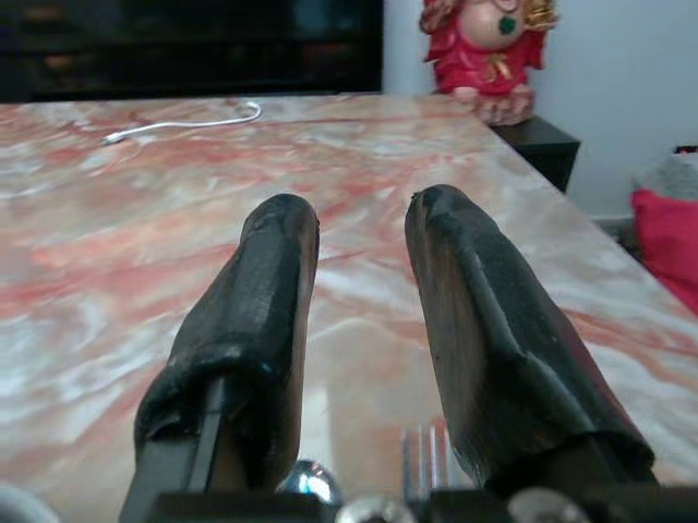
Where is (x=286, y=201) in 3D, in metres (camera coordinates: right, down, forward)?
(-0.013, -0.012, 0.092)

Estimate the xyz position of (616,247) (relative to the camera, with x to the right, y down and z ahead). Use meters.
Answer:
(0.221, -0.008, 0.359)

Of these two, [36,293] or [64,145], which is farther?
[64,145]

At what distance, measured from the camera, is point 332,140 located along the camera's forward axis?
587 mm

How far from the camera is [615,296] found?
1.005ft

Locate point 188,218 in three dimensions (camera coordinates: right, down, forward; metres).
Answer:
(-0.145, -0.035, 0.403)

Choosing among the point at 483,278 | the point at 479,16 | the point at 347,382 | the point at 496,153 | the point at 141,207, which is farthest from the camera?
the point at 479,16

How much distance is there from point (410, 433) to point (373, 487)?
3.3 centimetres

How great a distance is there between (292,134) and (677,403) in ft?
1.679

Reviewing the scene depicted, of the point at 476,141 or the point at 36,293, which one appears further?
the point at 476,141

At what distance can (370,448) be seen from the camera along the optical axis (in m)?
0.211

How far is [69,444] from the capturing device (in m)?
0.214

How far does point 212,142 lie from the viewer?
0.578 meters

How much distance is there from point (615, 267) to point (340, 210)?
9.09 inches

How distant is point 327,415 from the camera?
0.226 m

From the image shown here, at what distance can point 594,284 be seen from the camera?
1.040 feet

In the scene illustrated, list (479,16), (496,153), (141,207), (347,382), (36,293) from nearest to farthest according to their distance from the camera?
(347,382), (36,293), (141,207), (496,153), (479,16)

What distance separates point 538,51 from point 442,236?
1334 mm

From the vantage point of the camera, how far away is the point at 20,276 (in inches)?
12.89

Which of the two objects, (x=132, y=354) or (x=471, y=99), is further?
(x=471, y=99)

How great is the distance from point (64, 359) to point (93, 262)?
0.350 feet

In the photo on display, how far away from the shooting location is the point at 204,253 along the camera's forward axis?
35.3 centimetres

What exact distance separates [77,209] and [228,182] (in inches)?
5.63
